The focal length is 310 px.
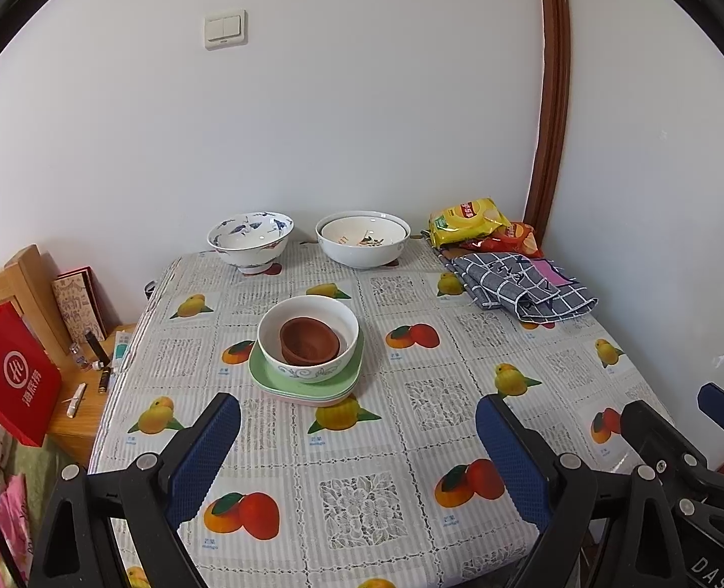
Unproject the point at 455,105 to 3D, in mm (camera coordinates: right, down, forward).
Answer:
(226, -458, 625)

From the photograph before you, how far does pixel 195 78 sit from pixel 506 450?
76.1 cm

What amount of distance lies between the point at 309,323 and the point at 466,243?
46.2cm

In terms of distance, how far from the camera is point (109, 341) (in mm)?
657

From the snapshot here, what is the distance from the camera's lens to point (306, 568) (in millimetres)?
201

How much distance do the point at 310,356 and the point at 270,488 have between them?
166 mm

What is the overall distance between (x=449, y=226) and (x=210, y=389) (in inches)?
22.64

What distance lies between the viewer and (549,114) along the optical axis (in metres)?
0.62

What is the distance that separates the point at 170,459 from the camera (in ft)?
0.22

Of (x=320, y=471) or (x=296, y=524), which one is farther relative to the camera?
(x=320, y=471)

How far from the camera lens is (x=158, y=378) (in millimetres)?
374

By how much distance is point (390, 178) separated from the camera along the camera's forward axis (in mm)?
705

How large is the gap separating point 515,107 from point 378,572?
96.2 centimetres

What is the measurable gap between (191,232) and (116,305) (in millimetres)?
358

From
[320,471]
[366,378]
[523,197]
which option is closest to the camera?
[320,471]

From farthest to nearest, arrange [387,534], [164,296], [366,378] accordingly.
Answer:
1. [164,296]
2. [366,378]
3. [387,534]

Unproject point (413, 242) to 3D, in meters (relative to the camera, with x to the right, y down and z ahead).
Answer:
(0.126, -0.125, 0.743)

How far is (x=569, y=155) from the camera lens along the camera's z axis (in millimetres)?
641

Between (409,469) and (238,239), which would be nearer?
(409,469)

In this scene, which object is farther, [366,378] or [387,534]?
[366,378]

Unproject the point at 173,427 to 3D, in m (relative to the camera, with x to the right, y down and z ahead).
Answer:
(-0.241, 0.166, 0.314)

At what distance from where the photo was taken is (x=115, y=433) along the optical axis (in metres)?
0.29

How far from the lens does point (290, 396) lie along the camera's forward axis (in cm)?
33.8
